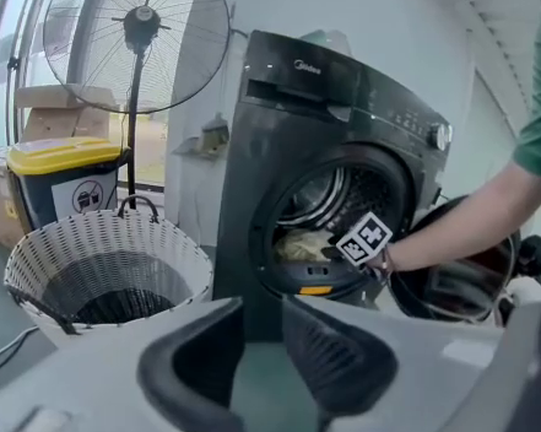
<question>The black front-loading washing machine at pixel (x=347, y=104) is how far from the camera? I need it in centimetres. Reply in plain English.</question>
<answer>From the lens, the black front-loading washing machine at pixel (x=347, y=104) is about 29.3 centimetres away.</answer>
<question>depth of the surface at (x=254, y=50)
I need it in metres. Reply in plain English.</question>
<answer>The surface at (x=254, y=50) has a depth from the camera of 0.237 metres.</answer>
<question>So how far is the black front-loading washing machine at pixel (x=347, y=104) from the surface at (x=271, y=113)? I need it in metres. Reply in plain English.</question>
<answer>The distance from the black front-loading washing machine at pixel (x=347, y=104) to the surface at (x=271, y=113) is 0.142 metres.</answer>
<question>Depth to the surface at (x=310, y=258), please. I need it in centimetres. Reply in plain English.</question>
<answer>In this image, the depth of the surface at (x=310, y=258) is roughly 51.8 centimetres.</answer>
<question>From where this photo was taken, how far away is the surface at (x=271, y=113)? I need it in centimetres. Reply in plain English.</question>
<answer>From the lens, the surface at (x=271, y=113) is about 28.5 centimetres away.</answer>
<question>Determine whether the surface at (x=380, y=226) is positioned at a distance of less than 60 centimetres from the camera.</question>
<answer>Yes</answer>
